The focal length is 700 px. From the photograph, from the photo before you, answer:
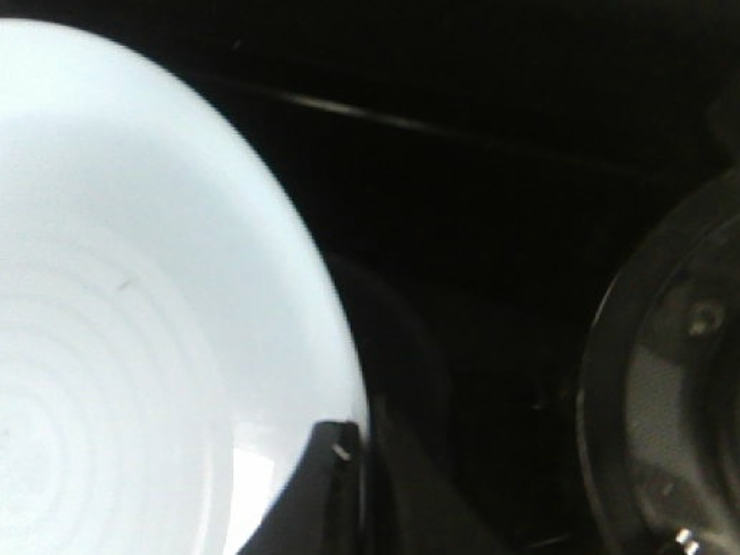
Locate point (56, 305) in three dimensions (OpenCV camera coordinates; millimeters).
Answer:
(-64, 6, 144)

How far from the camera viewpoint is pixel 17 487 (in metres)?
0.143

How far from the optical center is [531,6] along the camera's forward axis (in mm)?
247

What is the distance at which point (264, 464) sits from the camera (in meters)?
0.132

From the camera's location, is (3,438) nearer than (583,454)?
Yes

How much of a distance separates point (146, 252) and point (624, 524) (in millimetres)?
151

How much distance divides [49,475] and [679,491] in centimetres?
16.2

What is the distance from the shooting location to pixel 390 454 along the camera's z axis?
98 millimetres

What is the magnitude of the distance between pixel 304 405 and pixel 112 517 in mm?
47

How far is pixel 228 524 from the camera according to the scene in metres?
0.134

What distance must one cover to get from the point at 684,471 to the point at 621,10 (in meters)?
0.150

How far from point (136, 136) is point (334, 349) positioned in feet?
0.192

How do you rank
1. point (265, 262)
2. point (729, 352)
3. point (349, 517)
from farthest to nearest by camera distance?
point (729, 352), point (265, 262), point (349, 517)

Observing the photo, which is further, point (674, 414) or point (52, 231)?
point (674, 414)

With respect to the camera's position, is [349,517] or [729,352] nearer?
[349,517]

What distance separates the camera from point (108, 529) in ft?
0.457

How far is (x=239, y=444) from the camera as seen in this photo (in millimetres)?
135

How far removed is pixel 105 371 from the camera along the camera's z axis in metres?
0.141

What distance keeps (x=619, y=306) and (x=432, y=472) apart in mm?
134

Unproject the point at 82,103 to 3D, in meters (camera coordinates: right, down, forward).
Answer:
(-0.057, -0.034, 0.139)

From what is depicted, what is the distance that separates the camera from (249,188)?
0.132 metres

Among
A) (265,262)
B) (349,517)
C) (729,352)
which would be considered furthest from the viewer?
(729,352)

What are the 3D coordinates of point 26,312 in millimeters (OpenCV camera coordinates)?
(-71, 7, 145)
